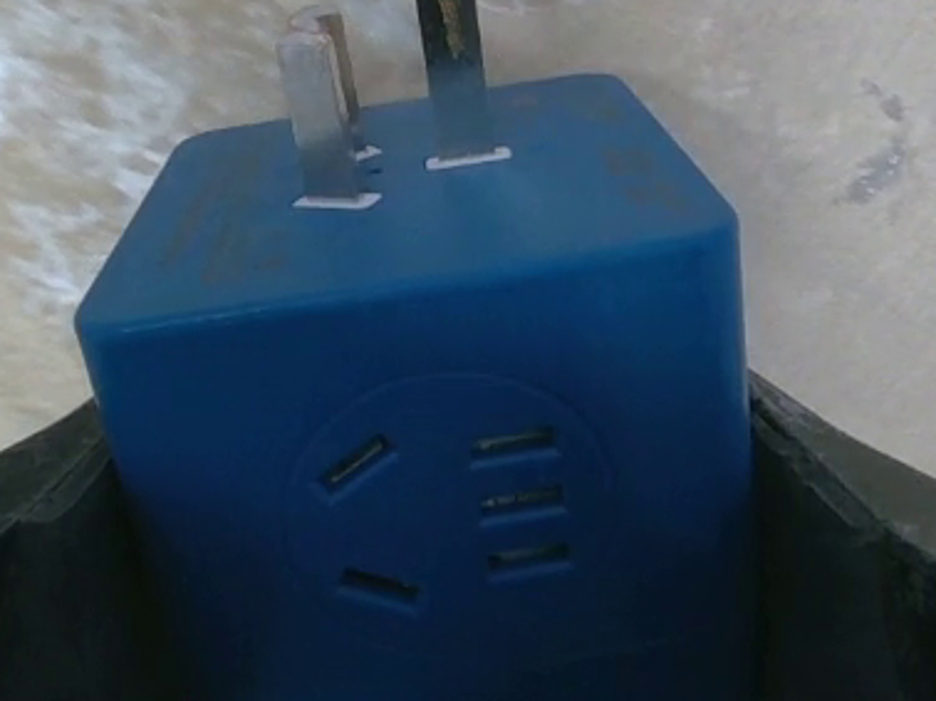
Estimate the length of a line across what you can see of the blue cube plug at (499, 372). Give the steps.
Actual size: about 5.7 cm
Edge pixels: (98, 405), (743, 353)
Size in pixels = sqrt((743 - 98)^2 + (405 - 353)^2) = 647 px
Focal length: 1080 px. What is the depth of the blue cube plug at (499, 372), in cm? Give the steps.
Depth = focal length * actual size / size in pixels = 1080 * 5.7 / 647 = 9.5 cm
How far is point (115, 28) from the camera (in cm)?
15.9
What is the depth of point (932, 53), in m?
0.160
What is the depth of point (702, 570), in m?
0.102
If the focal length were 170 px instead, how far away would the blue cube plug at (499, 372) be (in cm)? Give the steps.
Depth = focal length * actual size / size in pixels = 170 * 5.7 / 647 = 1.5 cm
